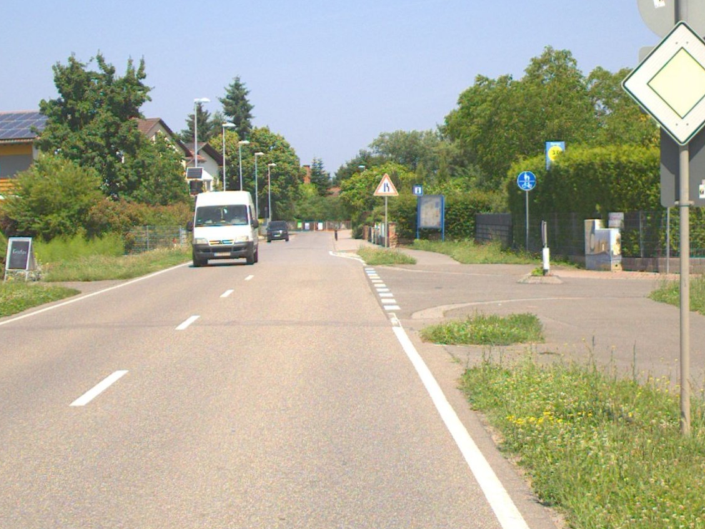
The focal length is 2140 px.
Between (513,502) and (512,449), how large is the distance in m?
2.80

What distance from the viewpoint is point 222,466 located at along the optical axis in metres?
13.2

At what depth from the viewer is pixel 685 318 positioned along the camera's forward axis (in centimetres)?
3145

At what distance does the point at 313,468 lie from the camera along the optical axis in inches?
519

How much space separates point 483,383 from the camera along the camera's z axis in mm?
19362

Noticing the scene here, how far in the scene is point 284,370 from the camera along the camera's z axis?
69.9ft

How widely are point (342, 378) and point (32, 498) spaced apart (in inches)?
353

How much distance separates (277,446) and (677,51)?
374 cm

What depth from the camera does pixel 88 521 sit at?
35.4 ft

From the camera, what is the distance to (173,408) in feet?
56.9

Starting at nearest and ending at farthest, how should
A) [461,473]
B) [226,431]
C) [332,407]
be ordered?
[461,473]
[226,431]
[332,407]

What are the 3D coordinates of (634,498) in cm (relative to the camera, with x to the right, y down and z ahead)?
(141, 116, 1073)

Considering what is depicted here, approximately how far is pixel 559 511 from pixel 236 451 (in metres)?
3.29

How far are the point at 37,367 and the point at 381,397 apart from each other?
5.24m

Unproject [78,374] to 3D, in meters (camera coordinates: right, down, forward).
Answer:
(-2.73, 1.09, 21.32)

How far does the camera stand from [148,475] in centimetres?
1279

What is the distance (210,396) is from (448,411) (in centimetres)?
243

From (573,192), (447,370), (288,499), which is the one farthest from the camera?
(573,192)

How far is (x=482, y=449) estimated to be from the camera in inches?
564

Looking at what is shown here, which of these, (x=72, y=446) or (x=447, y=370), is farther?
(x=447, y=370)

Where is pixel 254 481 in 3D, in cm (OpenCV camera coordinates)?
(-57, 126, 1248)

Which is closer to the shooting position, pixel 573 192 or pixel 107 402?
pixel 107 402
